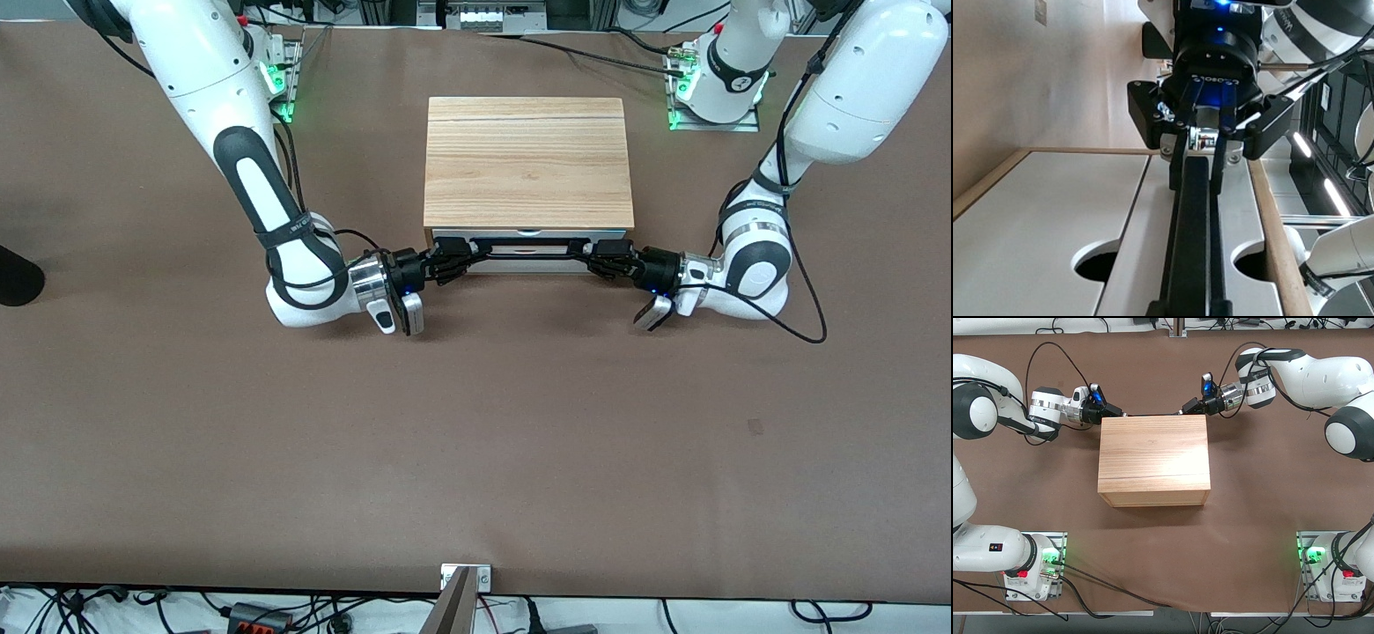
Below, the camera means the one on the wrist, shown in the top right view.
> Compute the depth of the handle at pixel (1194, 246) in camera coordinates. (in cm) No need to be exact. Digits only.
18
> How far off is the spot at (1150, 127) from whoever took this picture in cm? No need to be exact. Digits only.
33
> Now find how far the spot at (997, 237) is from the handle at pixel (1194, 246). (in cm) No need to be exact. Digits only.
14
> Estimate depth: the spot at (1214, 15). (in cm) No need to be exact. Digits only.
32
